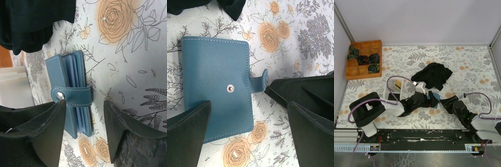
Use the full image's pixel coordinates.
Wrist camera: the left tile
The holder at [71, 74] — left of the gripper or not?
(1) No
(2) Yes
(2) Yes

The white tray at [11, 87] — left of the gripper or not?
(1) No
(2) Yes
(2) Yes

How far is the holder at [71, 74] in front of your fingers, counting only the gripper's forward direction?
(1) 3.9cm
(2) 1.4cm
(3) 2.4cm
(1) 3.9cm

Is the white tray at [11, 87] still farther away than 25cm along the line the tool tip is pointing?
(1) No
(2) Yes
(1) No

